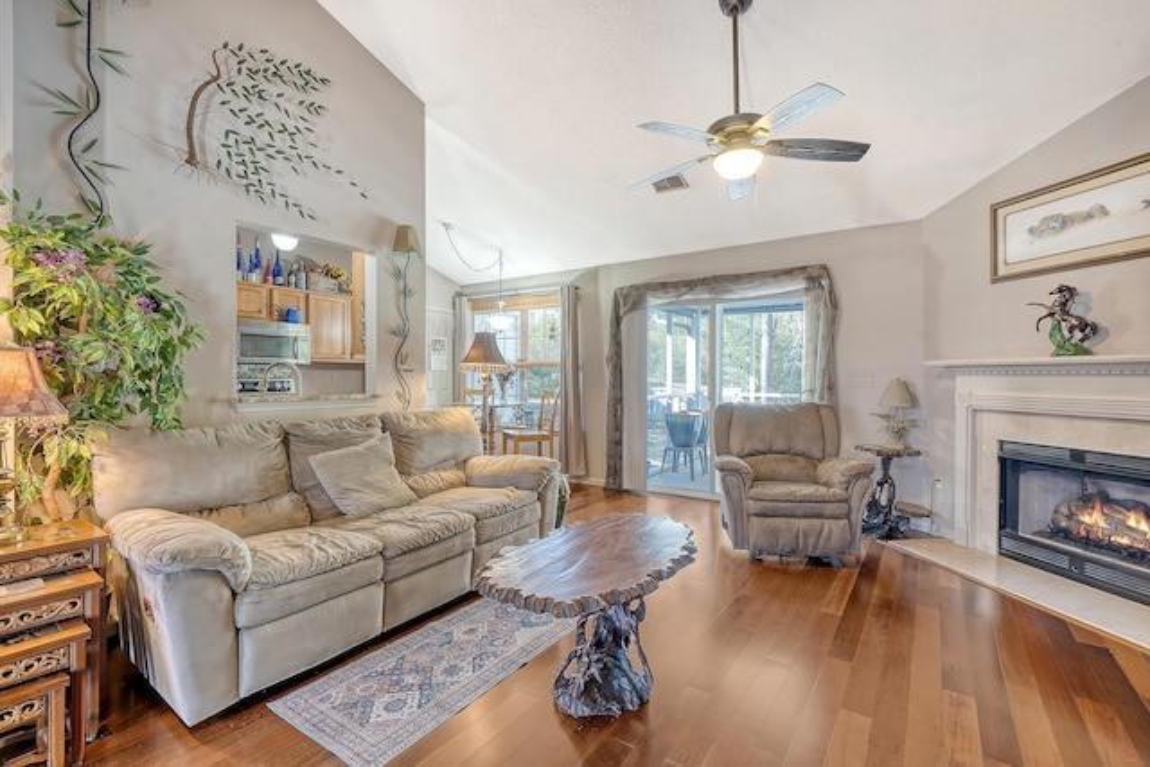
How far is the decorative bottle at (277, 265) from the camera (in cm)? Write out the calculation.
Edges: (276, 248), (279, 285)
Actual span ≈ 32.0 cm
Span in the image = √((279 - 276)² + (285 - 248)²) = 37 px
Focal length ≈ 520 px
Depth = focal length · actual span / span in the image = 520 · 32.0 / 37 = 449.7 cm
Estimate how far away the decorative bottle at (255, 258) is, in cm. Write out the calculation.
Edges: (257, 239), (257, 282)
Actual span ≈ 35.8 cm
Span in the image = 282 - 239 = 43 px
Depth = focal length · actual span / span in the image = 520 · 35.8 / 43 = 432.9 cm
